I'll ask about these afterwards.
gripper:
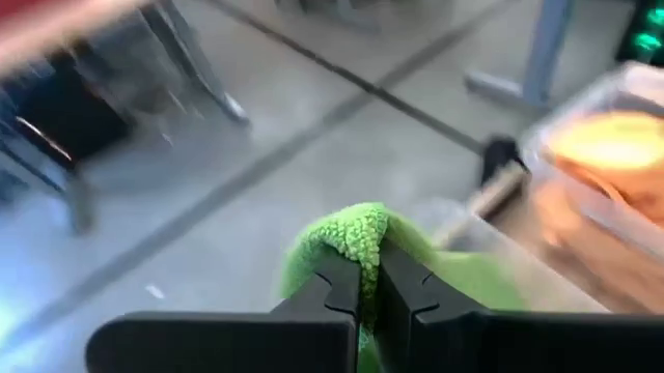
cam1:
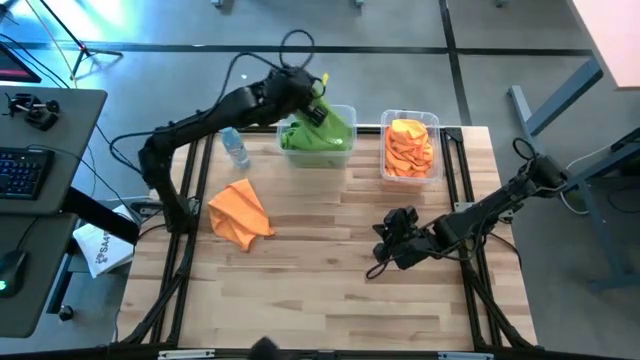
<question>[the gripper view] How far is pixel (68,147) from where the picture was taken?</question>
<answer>Approximately 223 centimeters.</answer>
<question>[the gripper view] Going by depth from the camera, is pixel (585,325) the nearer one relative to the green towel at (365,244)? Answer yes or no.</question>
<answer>Yes.</answer>
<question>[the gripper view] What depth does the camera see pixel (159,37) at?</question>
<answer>Approximately 228 centimeters.</answer>
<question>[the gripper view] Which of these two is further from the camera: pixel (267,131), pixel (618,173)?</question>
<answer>Pixel (267,131).</answer>
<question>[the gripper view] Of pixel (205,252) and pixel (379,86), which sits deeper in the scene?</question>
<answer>Pixel (379,86).</answer>
